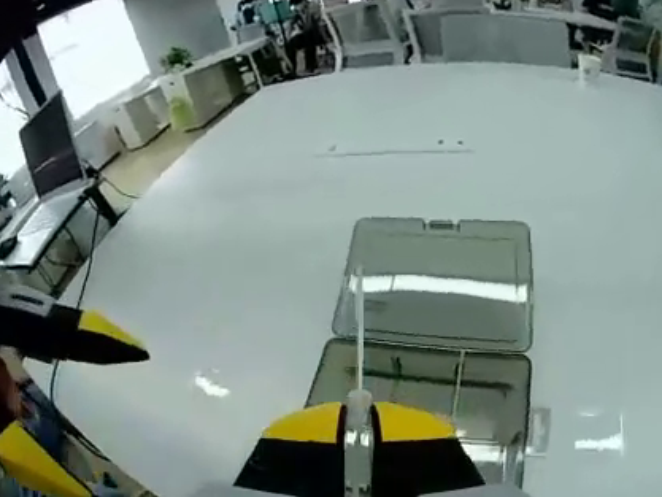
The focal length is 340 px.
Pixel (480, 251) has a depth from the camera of 27 centimeters.
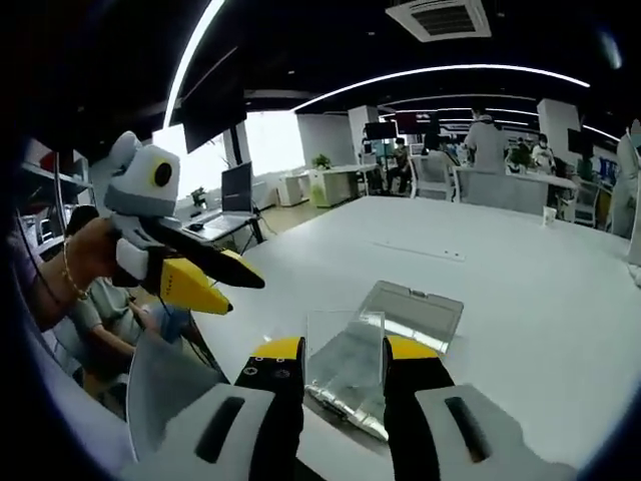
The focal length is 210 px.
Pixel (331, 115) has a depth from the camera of 588 centimeters.
